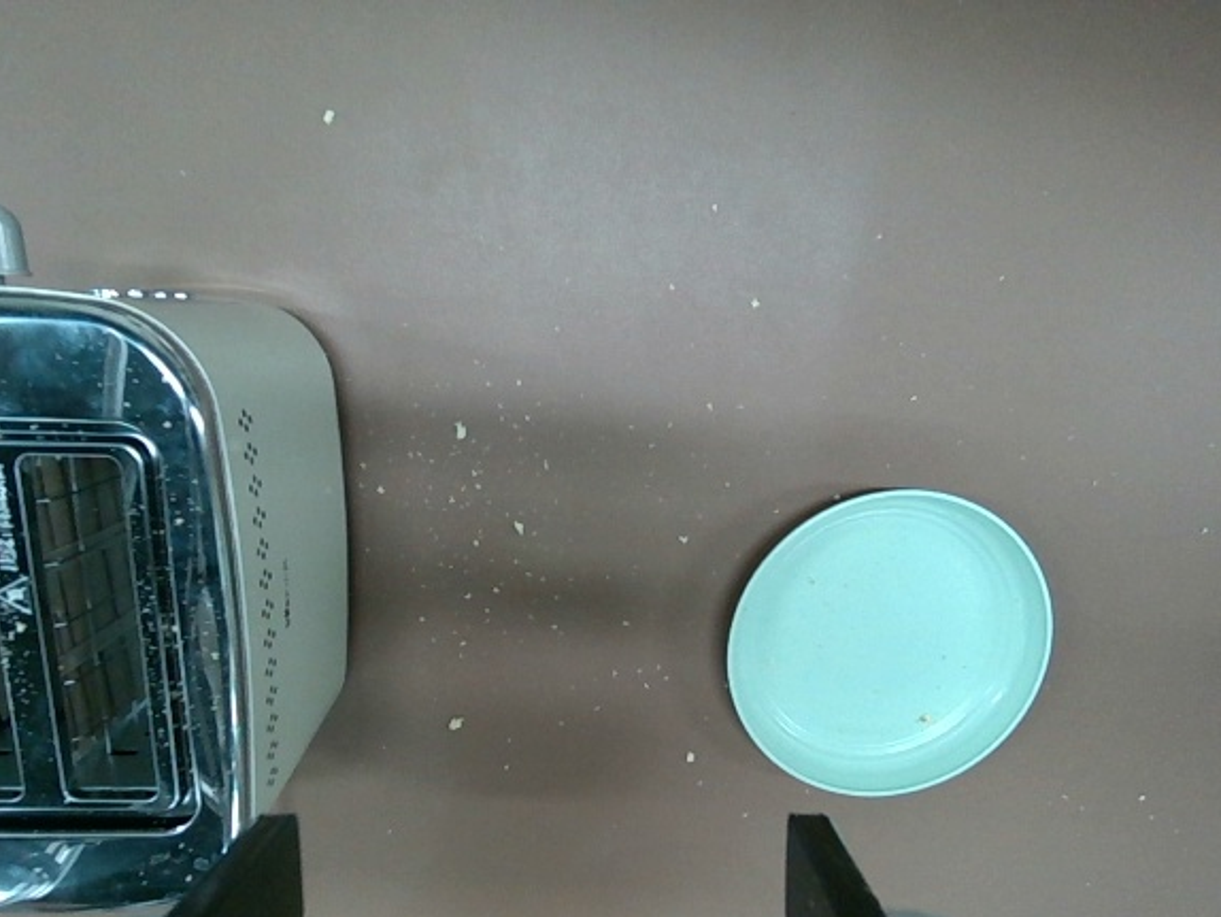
Q1. Check whether the width of the blue plate located at (892, 628) is under 5 inches.
A1. no

Q2. What depth would a depth sensor at the camera report for the blue plate located at (892, 628) in inches? Round it.
A2. 20

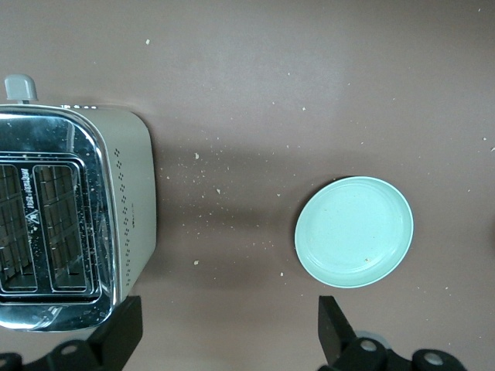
Q3. What depth would a depth sensor at the camera report for the toaster located at (78, 199) in inches? Round it.
A3. 12

